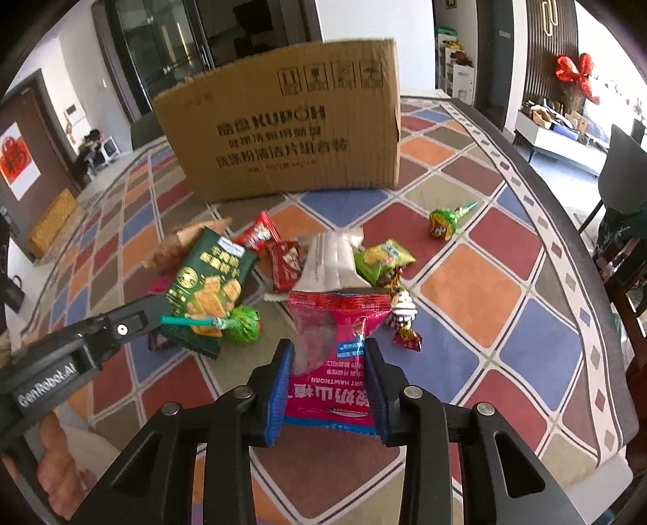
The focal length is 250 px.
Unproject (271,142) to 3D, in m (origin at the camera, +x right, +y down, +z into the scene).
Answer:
(-0.050, -0.123, 0.197)

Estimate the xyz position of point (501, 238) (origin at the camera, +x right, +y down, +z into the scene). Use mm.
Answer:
(155, -36, 181)

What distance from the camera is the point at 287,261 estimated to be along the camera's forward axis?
0.174 metres

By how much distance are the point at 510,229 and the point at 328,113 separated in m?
0.194

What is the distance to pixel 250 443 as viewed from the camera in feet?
0.198

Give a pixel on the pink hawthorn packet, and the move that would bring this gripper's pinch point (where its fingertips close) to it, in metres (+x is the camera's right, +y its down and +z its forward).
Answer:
(336, 364), offset (0.003, 0.000, -0.027)

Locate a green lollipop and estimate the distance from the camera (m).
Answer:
(239, 321), 0.149 m

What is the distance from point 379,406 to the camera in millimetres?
73

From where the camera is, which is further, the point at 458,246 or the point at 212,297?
the point at 458,246

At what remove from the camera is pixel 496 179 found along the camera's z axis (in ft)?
0.754

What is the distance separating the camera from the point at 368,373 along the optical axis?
9.3 centimetres

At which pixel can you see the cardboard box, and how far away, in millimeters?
(283, 133), 190 millimeters

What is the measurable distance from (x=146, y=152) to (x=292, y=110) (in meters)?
0.730

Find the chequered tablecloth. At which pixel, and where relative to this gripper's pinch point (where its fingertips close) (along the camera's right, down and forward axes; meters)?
(506, 283), offset (0.137, -0.033, 0.028)

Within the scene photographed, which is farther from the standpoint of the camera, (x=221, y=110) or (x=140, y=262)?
(x=140, y=262)

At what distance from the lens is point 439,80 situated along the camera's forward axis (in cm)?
247.1

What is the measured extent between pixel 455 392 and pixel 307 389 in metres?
0.087

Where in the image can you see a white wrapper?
(334, 263)

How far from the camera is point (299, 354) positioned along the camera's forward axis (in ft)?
0.355

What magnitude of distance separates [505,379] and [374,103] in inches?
8.59

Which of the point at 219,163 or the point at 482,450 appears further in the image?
the point at 219,163

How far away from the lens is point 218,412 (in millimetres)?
62
